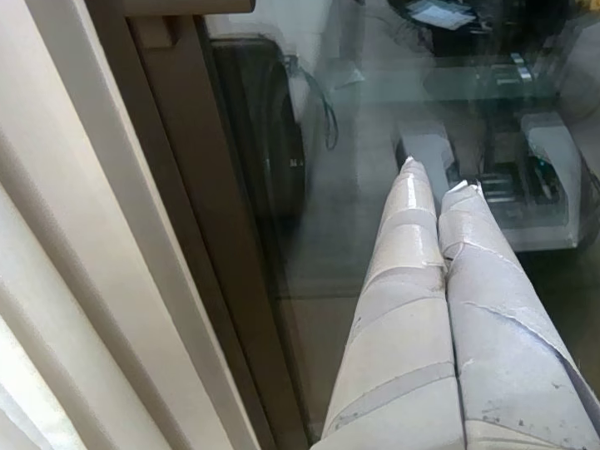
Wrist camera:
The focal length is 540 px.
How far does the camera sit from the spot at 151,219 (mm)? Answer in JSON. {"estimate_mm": 622}
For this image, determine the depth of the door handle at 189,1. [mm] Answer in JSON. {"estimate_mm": 497}
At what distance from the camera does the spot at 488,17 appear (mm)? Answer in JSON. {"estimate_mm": 515}
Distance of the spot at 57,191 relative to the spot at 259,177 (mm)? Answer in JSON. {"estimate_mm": 206}
